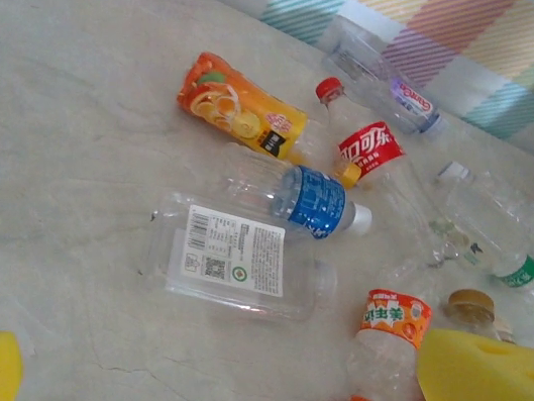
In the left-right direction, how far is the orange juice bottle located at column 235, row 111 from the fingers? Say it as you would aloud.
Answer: right: twenty millimetres
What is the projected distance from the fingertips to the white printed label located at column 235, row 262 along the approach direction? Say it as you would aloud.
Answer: one hundred ninety millimetres
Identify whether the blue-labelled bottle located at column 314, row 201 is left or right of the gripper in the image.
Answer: right
